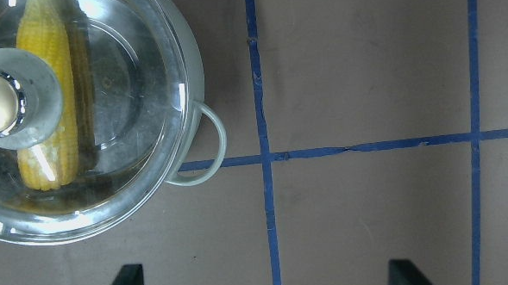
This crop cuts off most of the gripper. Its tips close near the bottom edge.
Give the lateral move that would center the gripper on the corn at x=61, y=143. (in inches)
Left: 6.2 inches
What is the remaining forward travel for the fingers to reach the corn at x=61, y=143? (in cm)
Roughly 17.8 centimeters
